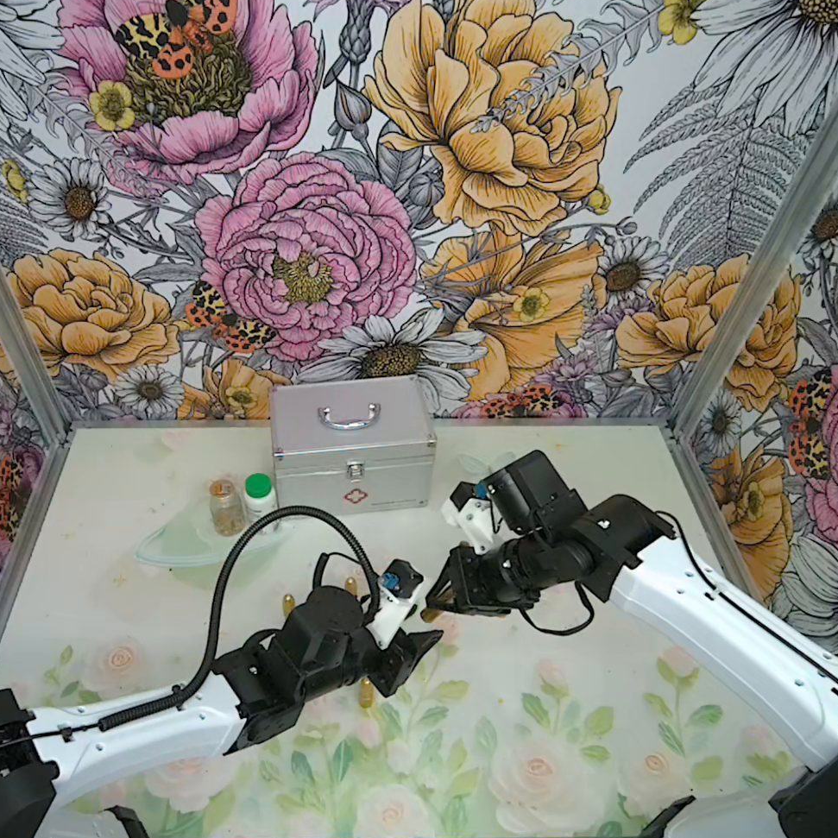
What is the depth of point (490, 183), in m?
0.931
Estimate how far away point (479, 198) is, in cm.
95.0
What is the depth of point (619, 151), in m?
0.906
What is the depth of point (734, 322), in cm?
108.8
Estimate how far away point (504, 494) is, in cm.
63.1
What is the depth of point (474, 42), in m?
0.802
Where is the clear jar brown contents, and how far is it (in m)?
(225, 508), 1.038 m
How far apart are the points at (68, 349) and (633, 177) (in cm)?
93.8
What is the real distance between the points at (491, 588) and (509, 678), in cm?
30.8
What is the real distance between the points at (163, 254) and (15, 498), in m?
0.492
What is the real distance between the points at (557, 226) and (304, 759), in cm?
84.0
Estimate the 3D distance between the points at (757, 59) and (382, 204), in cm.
49.3
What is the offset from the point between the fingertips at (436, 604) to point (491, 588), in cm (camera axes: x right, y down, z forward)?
4.3, -3.5, -9.7
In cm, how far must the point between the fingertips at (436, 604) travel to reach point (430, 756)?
22.9
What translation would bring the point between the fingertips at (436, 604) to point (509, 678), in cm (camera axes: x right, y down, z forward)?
12.4, 13.2, 14.9
